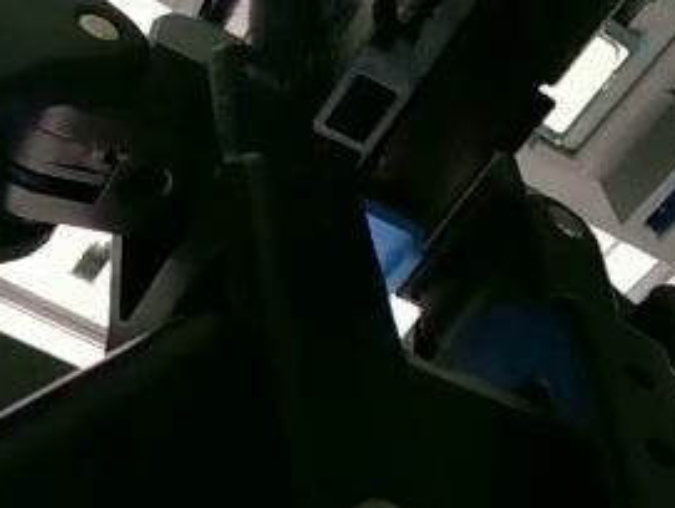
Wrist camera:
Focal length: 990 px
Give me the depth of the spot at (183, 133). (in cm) 10.9
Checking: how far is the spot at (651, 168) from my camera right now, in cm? 28.2
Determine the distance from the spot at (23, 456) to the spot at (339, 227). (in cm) 3.7
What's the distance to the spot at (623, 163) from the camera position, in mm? 294
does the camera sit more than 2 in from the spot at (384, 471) yes
